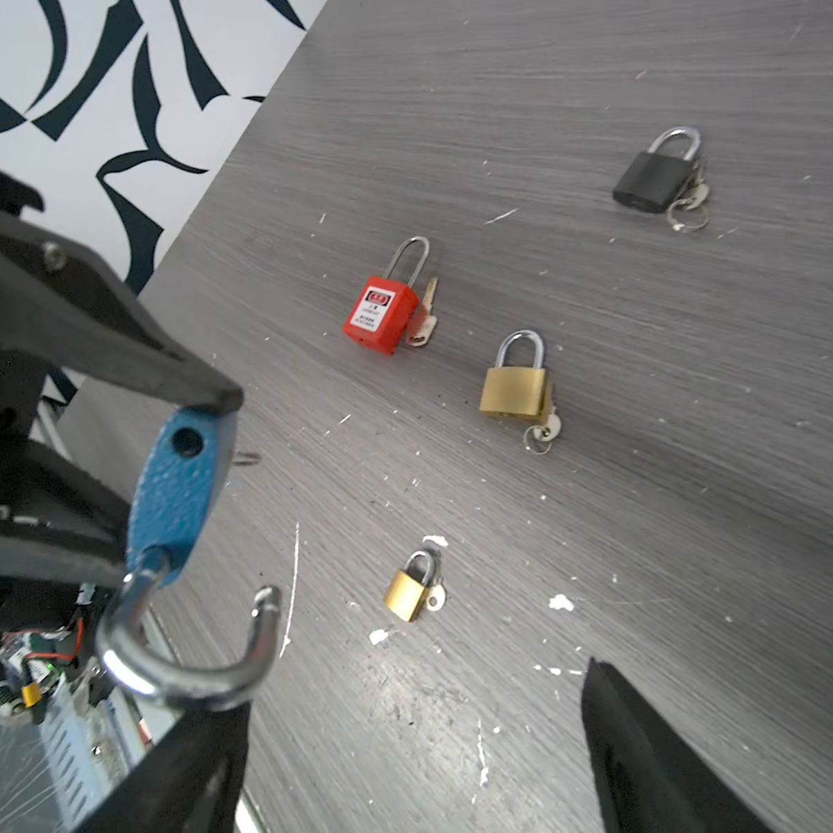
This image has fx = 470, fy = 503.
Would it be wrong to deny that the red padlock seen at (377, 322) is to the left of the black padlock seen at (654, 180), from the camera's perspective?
yes

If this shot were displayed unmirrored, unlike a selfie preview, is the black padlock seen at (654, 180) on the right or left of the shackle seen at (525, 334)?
right

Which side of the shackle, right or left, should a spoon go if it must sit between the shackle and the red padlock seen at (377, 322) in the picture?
left

